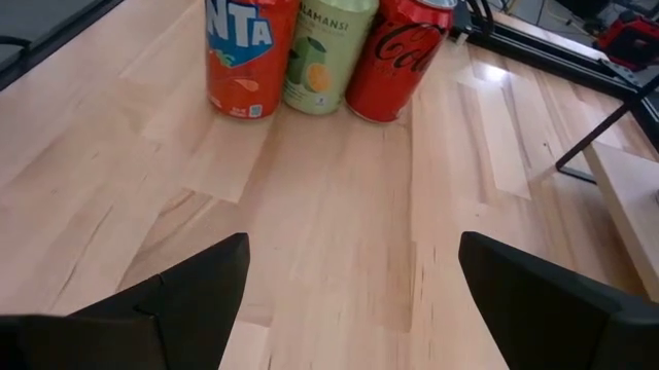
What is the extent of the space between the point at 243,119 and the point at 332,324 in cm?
18.8

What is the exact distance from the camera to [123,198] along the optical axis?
0.226 metres

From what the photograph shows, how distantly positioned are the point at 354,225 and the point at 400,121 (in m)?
0.150

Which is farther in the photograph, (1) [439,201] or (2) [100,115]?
(1) [439,201]

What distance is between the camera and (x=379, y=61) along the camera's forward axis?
0.291 meters

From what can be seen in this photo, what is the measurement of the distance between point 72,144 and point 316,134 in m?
0.191

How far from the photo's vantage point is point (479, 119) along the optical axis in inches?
15.97

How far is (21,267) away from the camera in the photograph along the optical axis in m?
0.187

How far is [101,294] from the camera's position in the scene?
0.189 meters

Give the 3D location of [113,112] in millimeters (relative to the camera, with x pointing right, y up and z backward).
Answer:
(-172, 61, -267)

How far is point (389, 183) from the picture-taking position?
302 millimetres

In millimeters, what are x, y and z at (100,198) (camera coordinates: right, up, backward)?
(-152, -7, -222)

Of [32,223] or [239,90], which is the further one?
[239,90]

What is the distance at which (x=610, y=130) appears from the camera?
48.5 centimetres

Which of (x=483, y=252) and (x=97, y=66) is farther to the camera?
(x=97, y=66)

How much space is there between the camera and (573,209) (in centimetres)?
35.3

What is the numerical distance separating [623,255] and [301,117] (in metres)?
0.349
